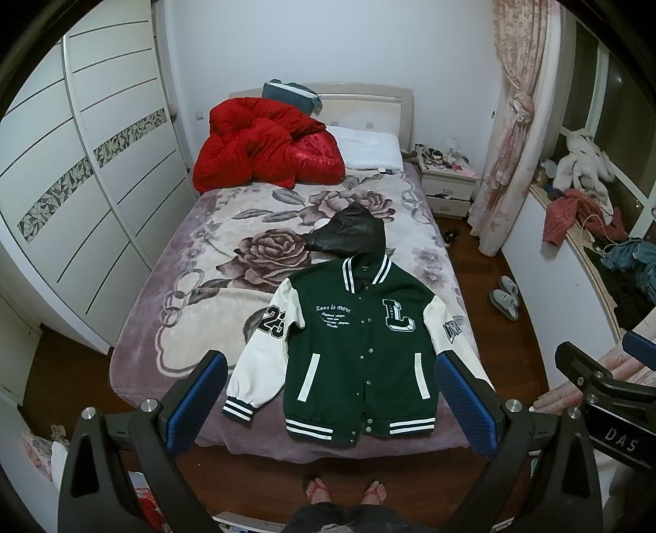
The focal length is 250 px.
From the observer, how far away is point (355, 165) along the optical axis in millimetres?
1555

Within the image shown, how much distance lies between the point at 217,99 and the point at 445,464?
2888 millimetres

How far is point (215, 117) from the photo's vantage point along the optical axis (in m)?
1.332

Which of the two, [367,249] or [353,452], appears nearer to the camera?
[353,452]

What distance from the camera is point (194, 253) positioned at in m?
1.113

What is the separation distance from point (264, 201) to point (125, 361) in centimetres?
108.7

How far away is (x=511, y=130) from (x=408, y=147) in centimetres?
88.7

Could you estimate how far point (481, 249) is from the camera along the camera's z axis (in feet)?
5.616

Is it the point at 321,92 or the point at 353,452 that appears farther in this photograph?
the point at 321,92

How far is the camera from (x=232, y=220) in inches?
49.43

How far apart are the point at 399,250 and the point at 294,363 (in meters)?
0.668

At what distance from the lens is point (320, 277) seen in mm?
942

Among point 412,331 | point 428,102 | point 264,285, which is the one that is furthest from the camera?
point 428,102

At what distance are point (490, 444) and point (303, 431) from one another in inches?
25.78

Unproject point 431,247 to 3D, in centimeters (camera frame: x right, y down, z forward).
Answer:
(47.9, -14.8, 110.6)

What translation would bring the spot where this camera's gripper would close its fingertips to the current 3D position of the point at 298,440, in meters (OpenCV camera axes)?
(-0.087, 0.421, 0.475)

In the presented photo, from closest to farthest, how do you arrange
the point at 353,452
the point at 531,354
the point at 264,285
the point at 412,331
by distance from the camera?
the point at 353,452
the point at 412,331
the point at 264,285
the point at 531,354

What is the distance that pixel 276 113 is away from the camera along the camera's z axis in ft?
4.544

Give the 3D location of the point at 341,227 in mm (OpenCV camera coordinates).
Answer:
(50, -201, 976)

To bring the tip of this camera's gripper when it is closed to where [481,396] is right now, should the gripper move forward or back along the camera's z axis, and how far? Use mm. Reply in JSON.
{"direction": "back", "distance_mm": 50}

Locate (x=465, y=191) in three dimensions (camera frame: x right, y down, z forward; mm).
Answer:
(1105, -707, 1741)

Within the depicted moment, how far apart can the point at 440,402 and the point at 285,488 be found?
2.562ft

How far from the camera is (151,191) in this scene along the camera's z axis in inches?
59.26

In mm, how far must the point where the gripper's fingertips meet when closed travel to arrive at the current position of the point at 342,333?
677

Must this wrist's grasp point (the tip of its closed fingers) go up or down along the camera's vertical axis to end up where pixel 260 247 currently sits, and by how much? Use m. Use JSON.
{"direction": "up", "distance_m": 0.180}

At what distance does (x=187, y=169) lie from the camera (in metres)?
1.951
